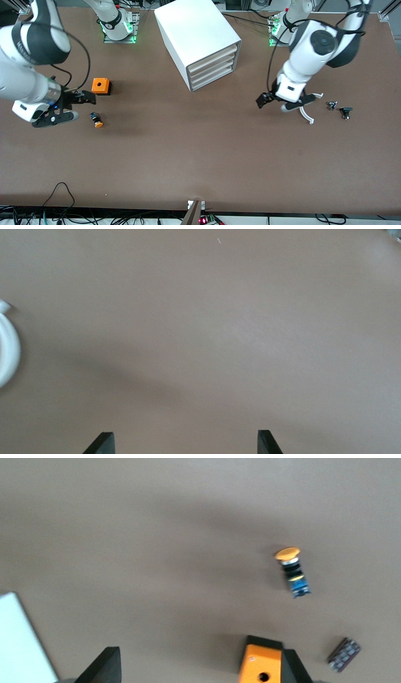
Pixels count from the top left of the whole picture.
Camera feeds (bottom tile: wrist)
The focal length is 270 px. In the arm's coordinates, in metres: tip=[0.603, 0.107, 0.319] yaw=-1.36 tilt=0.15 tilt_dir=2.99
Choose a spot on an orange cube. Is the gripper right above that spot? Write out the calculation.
Orange cube: pixel (261, 668)
Spot straight below the gripper: (222, 545)
Offset right in the picture ≈ 0.067 m
Offset up in the picture ≈ -0.204 m
Picture right, in the arm's axes = (cos(yaw), sin(yaw)) = (cos(-1.36), sin(-1.36)) = (0.209, -0.978)
Picture up, in the arm's axes = (-sin(yaw), cos(yaw)) = (0.978, 0.209)
Move = offset right * picture right + offset up * picture up = 0.067 * (0.209, -0.978) + (-0.204) * (0.978, 0.209) = (-0.186, -0.108) m
Goal = tip + move = (0.603, 0.107) + (-0.186, -0.108) = (0.417, -0.001) m
Distance to move = sqrt((-0.186)^2 + (-0.108)^2) = 0.215 m
Lined up (within 0.02 m)? 0.215 >= 0.02, so no
